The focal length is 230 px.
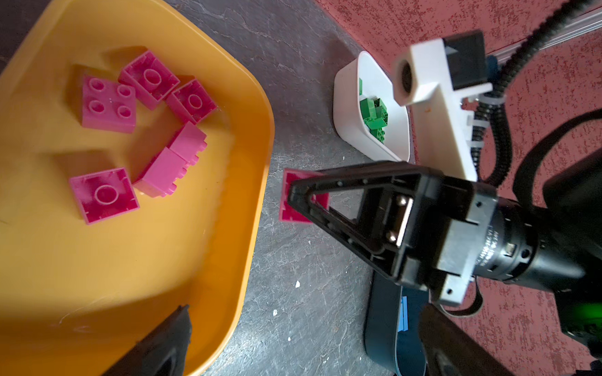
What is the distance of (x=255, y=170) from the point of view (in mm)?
233

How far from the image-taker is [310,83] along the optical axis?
1.344 ft

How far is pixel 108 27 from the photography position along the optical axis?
175 mm

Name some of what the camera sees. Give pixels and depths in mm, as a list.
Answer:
- grey tabletop (299, 320): 326 mm
- white bin (345, 123): 420 mm

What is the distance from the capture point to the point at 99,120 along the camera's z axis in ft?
0.572

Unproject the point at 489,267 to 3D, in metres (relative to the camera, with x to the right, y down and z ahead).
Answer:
(0.119, 0.047, 0.145)

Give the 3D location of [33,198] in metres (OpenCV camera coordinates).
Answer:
(-0.179, 0.006, 0.159)

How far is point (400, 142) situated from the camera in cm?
57.0

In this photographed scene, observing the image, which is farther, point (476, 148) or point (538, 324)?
point (538, 324)

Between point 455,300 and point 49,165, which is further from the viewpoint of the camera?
point 49,165

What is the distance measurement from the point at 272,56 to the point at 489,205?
33.0 centimetres

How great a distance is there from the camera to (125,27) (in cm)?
18.2

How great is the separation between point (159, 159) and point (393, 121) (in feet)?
1.810

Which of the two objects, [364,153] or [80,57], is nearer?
[80,57]

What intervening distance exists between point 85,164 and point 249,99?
0.146m

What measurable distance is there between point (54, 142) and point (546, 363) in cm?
106.2

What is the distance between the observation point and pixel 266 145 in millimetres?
237

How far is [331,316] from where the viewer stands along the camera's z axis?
0.378 metres
